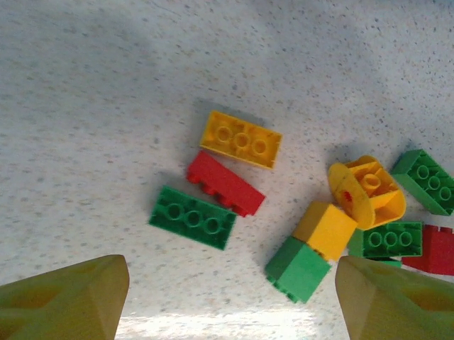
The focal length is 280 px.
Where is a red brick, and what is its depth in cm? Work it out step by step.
Position in the image: (225, 183)
Edges: (191, 162), (257, 210)
Span in the image = √((257 − 191)² + (210 − 162)²) = 82 px
Real span ≈ 6.3 cm
Distance = focal length × real span ÷ span in the image = 280 × 6.3 ÷ 82 = 21.5 cm
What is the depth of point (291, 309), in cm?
25.0
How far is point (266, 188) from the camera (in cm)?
25.2
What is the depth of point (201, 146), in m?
0.22
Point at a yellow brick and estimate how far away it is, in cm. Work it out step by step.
Position in the image: (241, 139)
Edges: (205, 128), (278, 152)
Span in the image = √((278 − 205)² + (152 − 128)²) = 77 px
Real span ≈ 6.4 cm
Distance = focal length × real span ÷ span in the image = 280 × 6.4 ÷ 77 = 23.3 cm
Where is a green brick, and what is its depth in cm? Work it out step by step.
Position in the image: (192, 217)
Edges: (154, 204), (230, 231)
Span in the image = √((230 − 154)² + (231 − 204)²) = 81 px
Real span ≈ 6.4 cm
Distance = focal length × real span ÷ span in the image = 280 × 6.4 ÷ 81 = 22.1 cm
